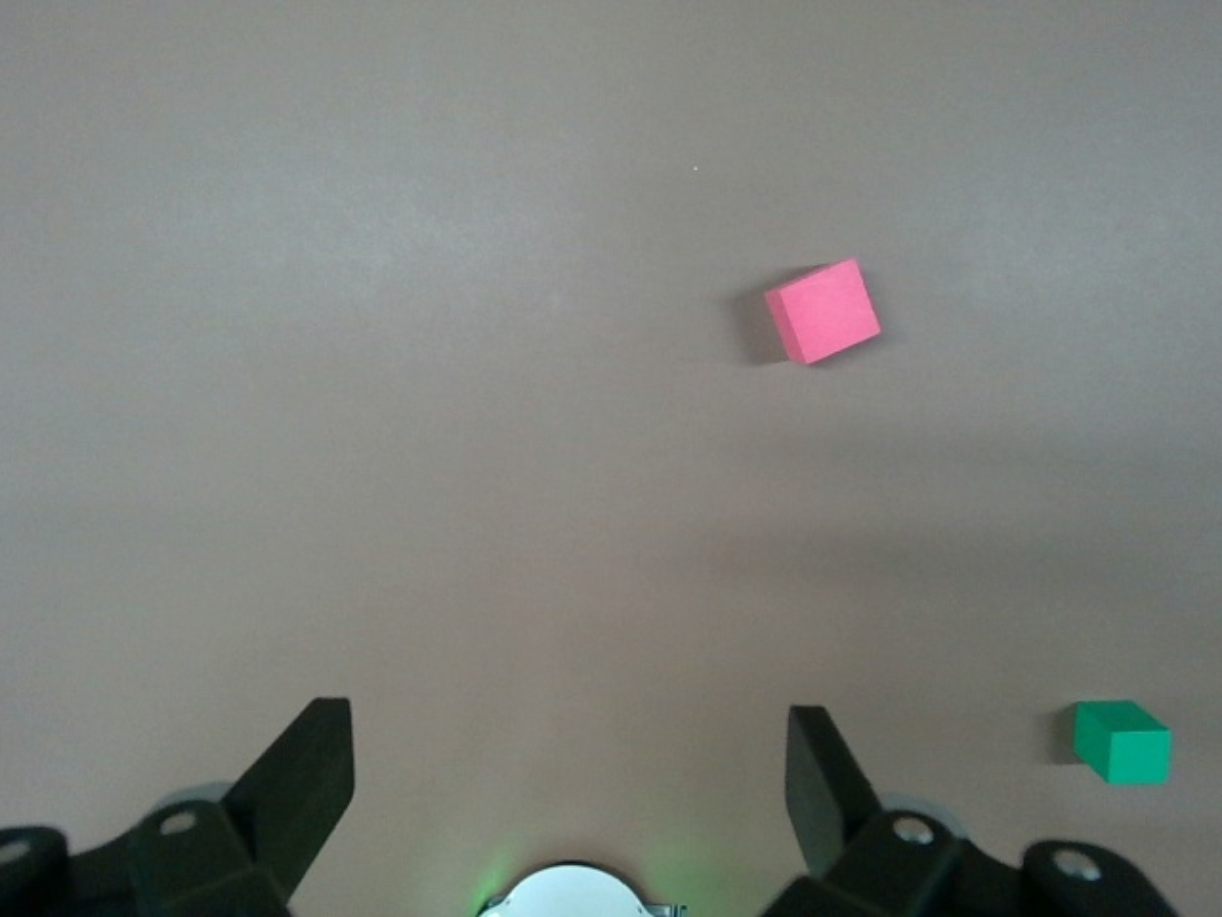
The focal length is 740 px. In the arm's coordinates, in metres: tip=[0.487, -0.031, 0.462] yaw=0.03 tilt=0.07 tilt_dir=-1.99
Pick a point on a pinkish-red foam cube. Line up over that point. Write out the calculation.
Pinkish-red foam cube: pixel (825, 316)
Going straight down, the gripper lands at: (622, 455)
Gap right in the image ≈ 0.153 m
Gap up in the image ≈ 0.109 m
Image right, in the arm's axes = (cos(yaw), sin(yaw)) = (cos(0.03), sin(0.03)) = (1.000, 0.030)
Image up, in the arm's axes = (-sin(yaw), cos(yaw)) = (-0.030, 1.000)
Move = gap right * image right + gap up * image up = 0.153 * (1.000, 0.030) + 0.109 * (-0.030, 1.000) = (0.150, 0.114) m
New position = tip + move = (0.487, -0.031) + (0.150, 0.114) = (0.637, 0.083) m
Length of the move = sqrt(0.150^2 + 0.114^2) = 0.188 m
Lined up to begin with (within 0.02 m)? 0.188 >= 0.02, so no
